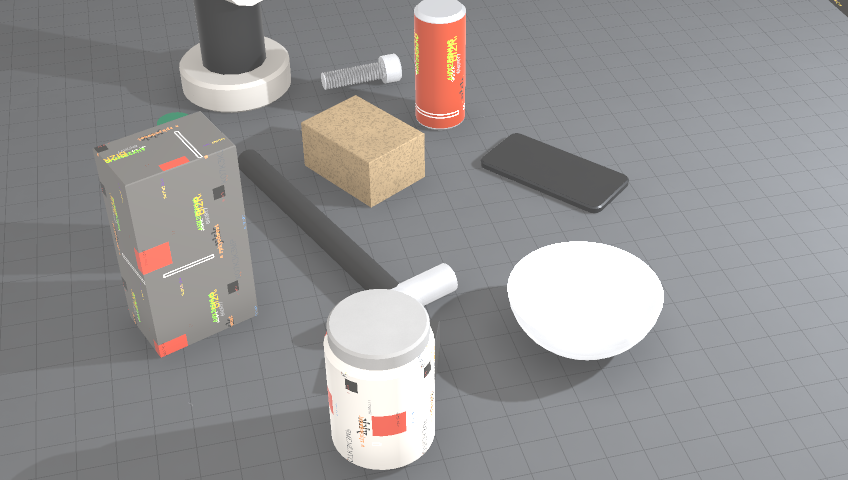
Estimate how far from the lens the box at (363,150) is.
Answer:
1.13 m
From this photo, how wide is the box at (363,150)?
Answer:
0.12 m
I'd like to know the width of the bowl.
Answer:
0.13 m
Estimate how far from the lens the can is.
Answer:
1.20 m
